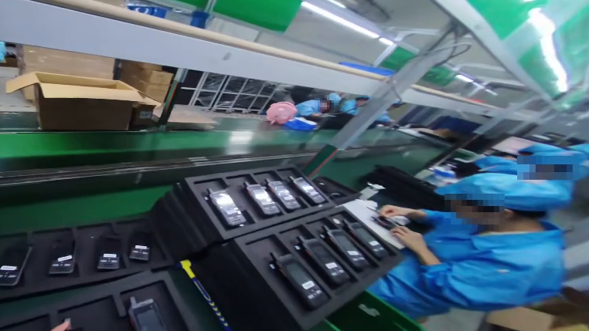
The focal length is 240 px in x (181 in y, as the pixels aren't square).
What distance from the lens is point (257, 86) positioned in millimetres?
5162

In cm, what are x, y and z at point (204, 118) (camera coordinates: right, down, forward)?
(-55.4, -44.9, 173.4)

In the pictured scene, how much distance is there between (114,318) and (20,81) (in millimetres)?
1364

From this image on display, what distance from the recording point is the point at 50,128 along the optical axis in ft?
2.867

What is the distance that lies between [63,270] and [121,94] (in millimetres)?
1010

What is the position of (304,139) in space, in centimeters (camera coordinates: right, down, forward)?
(10.9, -40.3, 336.3)

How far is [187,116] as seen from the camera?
1633 mm

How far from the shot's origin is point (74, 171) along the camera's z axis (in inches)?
28.82

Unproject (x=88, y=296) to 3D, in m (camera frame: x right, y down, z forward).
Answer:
(-0.348, 0.343, 0.354)

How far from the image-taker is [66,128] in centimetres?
92.1

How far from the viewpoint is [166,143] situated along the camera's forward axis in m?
1.626

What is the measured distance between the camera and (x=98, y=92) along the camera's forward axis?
0.898m

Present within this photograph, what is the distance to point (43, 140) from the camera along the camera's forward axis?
875 millimetres

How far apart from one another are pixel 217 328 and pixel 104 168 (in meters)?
0.811

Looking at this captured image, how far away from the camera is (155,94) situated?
3262 millimetres
